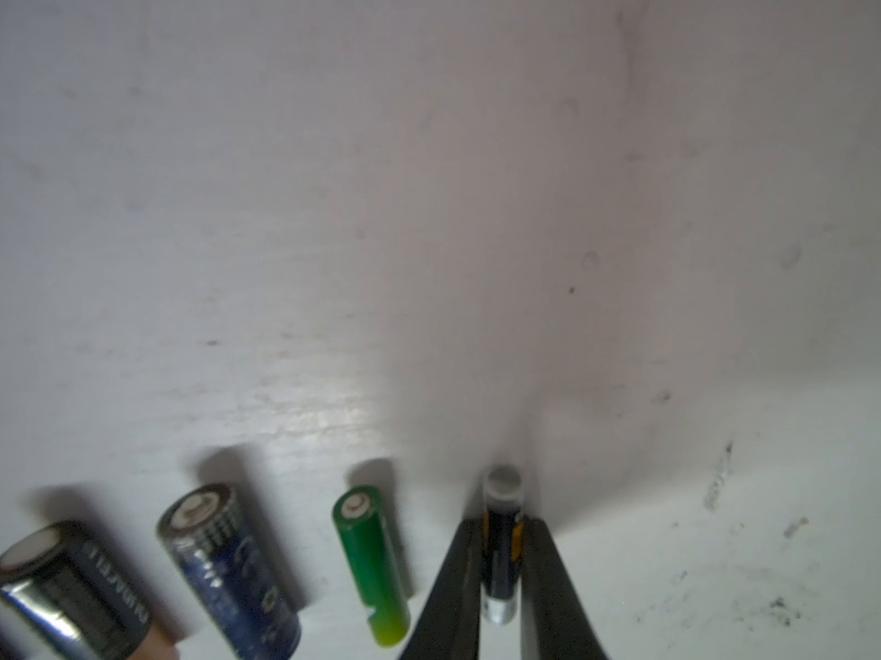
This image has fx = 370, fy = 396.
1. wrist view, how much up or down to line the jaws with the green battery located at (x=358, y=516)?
up by 19 mm
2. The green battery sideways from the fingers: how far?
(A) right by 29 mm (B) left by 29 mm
(B)
